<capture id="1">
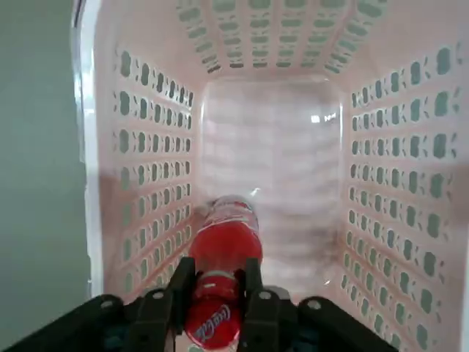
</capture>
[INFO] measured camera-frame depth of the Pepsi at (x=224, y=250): 0.17 m
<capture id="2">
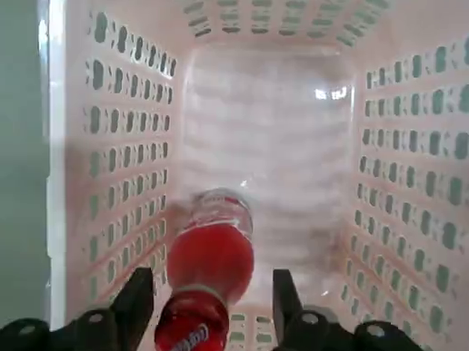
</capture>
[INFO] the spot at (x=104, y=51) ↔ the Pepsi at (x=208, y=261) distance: 0.12 m
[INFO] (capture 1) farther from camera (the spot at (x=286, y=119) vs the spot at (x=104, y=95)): The spot at (x=286, y=119)
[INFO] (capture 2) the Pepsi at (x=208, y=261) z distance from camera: 0.18 m
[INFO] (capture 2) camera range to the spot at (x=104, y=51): 0.18 m
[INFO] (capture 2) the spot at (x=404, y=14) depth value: 0.20 m
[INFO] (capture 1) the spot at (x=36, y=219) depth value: 0.33 m
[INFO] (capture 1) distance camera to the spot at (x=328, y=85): 0.28 m
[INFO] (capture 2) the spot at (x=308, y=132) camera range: 0.30 m
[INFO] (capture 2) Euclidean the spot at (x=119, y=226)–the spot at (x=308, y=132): 0.17 m
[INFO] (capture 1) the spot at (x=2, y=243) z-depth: 0.33 m
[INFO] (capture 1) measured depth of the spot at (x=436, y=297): 0.16 m
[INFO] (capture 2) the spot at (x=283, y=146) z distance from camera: 0.30 m
